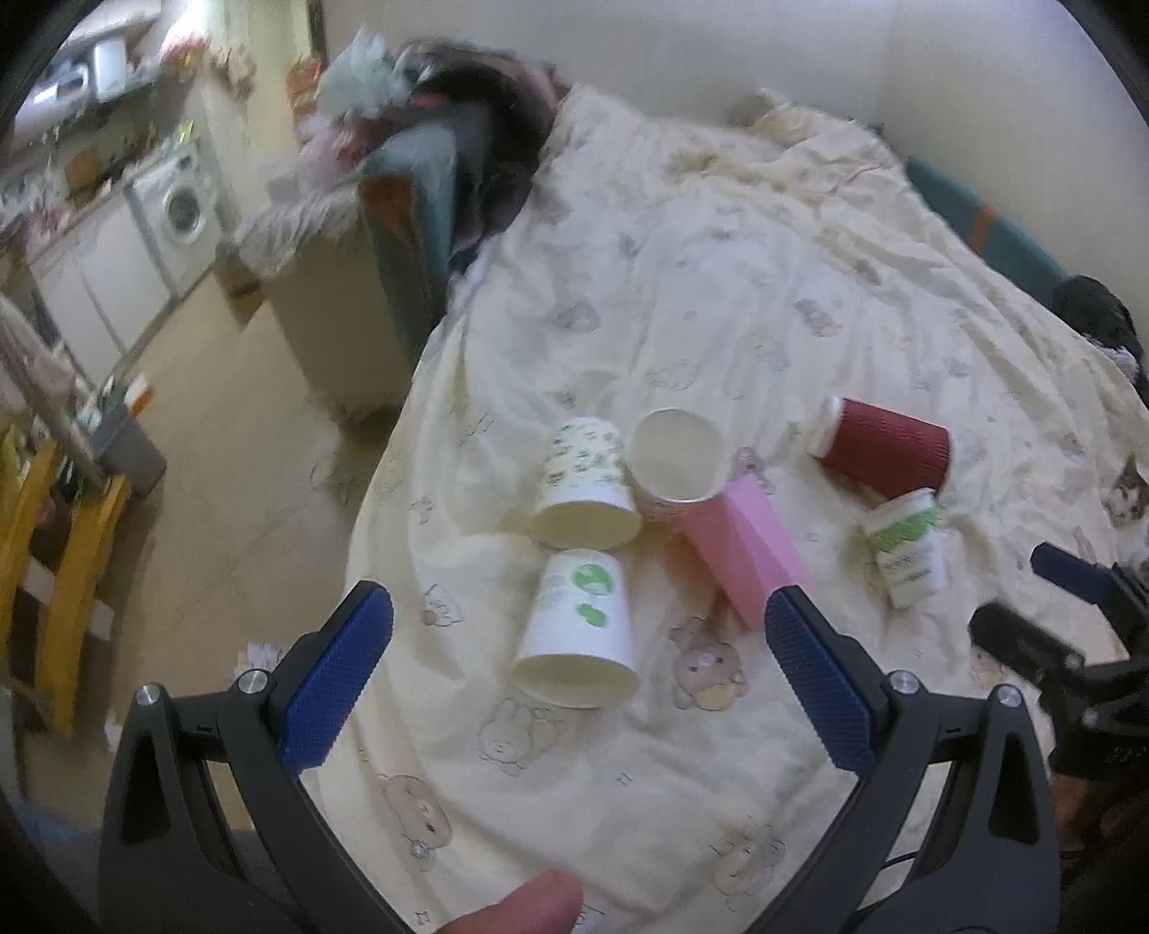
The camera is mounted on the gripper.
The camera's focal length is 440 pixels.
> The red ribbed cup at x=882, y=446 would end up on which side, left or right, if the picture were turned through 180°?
left
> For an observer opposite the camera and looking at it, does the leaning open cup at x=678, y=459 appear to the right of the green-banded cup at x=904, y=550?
yes
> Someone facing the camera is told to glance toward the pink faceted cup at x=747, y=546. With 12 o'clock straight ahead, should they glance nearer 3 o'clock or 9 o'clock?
9 o'clock
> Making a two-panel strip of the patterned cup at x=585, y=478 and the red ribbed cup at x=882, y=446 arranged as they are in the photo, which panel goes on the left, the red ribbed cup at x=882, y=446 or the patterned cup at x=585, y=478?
the patterned cup
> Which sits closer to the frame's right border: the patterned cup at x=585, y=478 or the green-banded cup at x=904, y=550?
the green-banded cup
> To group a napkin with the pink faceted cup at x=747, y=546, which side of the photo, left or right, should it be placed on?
right
